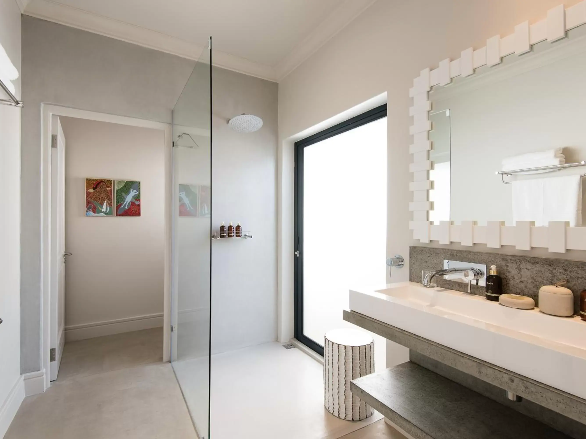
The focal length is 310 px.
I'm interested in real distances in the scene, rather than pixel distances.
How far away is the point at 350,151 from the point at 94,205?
2.68 meters

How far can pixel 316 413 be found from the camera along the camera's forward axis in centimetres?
192

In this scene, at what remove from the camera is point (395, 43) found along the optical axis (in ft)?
5.96

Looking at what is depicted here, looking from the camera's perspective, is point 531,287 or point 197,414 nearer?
point 531,287

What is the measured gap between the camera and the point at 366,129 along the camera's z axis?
2290 millimetres

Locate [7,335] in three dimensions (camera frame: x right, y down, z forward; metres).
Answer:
(-1.72, 0.70, 1.79)

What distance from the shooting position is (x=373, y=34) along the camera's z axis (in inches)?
77.5

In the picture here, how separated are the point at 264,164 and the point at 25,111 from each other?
6.02ft

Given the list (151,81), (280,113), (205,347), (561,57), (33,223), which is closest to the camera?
(561,57)

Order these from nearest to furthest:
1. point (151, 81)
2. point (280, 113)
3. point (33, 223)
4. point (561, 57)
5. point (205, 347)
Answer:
point (561, 57) < point (205, 347) < point (33, 223) < point (151, 81) < point (280, 113)

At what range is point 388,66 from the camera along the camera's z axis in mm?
1865

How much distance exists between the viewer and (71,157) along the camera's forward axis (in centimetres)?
306

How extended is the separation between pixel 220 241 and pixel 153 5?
1.85m

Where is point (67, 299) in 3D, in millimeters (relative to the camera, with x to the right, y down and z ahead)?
(-2317, 823, 3064)

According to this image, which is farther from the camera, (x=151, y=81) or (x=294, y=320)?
(x=294, y=320)

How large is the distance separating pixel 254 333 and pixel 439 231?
2.03 m

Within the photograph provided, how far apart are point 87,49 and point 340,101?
1.93m

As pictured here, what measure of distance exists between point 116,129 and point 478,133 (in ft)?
11.1

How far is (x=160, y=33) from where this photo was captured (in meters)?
2.44

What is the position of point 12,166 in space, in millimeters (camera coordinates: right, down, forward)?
(-1782, -340, 1887)

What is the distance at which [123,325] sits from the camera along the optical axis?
130 inches

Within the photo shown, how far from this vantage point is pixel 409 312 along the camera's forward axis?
116 cm
